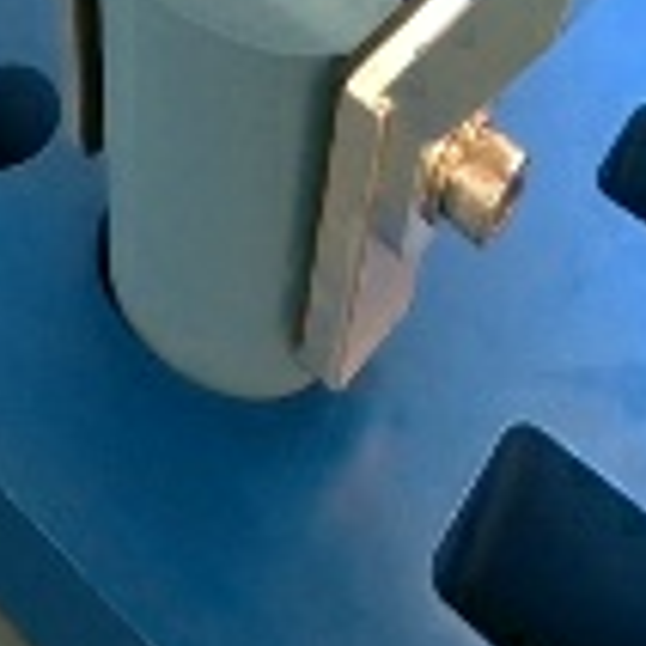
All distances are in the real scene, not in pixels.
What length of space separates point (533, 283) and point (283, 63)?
70mm

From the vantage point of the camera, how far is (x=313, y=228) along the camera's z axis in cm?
13.3

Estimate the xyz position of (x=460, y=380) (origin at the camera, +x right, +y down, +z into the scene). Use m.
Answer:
(0.021, 0.007, 0.159)

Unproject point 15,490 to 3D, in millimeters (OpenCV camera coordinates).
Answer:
(-47, 19, 141)

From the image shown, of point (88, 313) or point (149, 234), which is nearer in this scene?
point (149, 234)

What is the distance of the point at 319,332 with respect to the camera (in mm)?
133

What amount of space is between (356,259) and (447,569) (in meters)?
0.053

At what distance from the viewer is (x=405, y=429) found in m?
0.154

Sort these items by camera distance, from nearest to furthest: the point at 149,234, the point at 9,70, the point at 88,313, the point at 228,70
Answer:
the point at 228,70 → the point at 149,234 → the point at 88,313 → the point at 9,70

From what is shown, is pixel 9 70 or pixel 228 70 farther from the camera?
pixel 9 70

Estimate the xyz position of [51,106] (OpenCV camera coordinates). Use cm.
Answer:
(-5.4, -3.3, 18.8)

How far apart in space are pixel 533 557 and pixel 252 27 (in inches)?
3.63

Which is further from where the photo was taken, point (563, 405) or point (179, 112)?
point (563, 405)

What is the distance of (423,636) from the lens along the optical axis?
0.450 feet

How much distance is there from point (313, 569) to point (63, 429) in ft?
0.139

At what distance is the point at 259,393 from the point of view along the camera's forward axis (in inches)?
5.82

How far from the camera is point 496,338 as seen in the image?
16.4cm

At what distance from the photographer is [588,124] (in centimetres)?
19.1

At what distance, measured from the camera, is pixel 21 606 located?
168mm

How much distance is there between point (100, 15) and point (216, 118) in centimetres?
3.0

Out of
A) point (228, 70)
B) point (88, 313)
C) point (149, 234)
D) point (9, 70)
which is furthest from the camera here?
point (9, 70)

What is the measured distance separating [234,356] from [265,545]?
0.85 inches

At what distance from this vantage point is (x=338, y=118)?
116 millimetres
